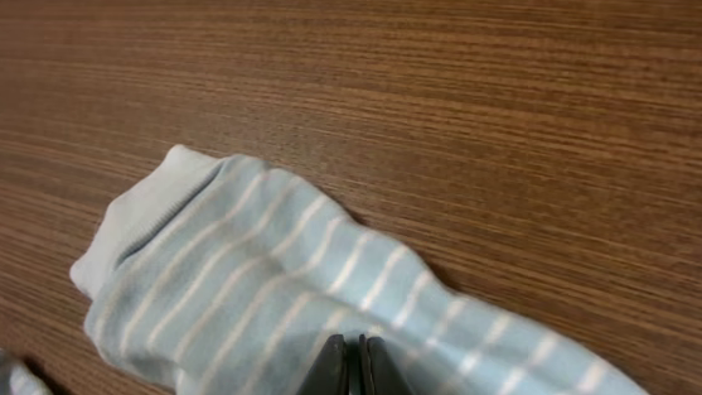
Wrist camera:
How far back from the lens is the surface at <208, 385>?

The surface at <208, 385> sits 10.8 centimeters from the camera.

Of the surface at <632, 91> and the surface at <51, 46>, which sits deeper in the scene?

Given the surface at <632, 91> and the surface at <51, 46>, the farther one from the lens is the surface at <51, 46>.

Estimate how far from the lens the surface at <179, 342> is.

From the lens, the surface at <179, 342> is about 11.4 centimeters away.

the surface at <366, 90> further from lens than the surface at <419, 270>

yes

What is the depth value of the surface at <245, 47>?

The surface at <245, 47> has a depth from the camera of 16.9 centimeters.

